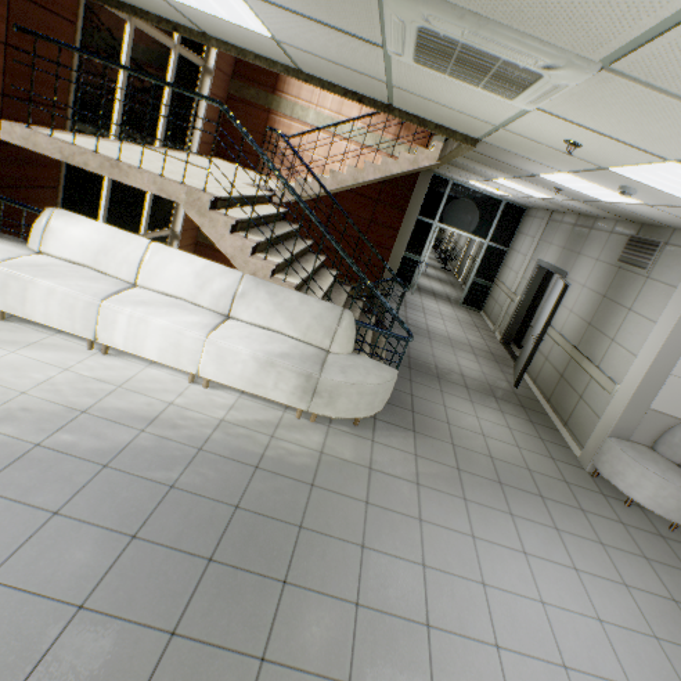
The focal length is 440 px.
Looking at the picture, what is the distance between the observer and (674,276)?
17.1ft

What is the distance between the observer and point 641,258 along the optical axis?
5.98 meters

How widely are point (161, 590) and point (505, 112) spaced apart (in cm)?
386

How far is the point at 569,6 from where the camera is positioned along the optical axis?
57.4 inches

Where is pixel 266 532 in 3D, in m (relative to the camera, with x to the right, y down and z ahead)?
(-0.52, 1.39, 3.28)

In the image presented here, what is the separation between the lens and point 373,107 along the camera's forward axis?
466 centimetres

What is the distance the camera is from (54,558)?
2698 millimetres

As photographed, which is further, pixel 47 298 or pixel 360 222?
pixel 360 222

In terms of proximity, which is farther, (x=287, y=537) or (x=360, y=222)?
(x=360, y=222)

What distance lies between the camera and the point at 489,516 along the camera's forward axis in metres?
4.18

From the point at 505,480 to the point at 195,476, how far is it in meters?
3.30

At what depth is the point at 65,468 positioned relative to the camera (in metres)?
3.31

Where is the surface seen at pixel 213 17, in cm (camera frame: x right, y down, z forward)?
(-103, -268, 376)

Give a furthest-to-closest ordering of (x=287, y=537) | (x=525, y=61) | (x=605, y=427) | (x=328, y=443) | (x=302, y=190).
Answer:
1. (x=302, y=190)
2. (x=605, y=427)
3. (x=328, y=443)
4. (x=287, y=537)
5. (x=525, y=61)

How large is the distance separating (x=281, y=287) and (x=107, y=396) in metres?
2.02

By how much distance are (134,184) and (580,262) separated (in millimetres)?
7272

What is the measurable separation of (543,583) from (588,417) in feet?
10.6

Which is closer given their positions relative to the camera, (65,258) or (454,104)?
(454,104)

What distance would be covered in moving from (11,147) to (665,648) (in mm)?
8160

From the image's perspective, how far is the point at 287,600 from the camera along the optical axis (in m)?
2.84

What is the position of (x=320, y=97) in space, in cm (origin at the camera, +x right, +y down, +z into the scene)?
(-41, -553, 1011)

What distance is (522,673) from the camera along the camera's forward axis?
9.17ft

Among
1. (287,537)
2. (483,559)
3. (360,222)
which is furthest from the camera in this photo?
(360,222)
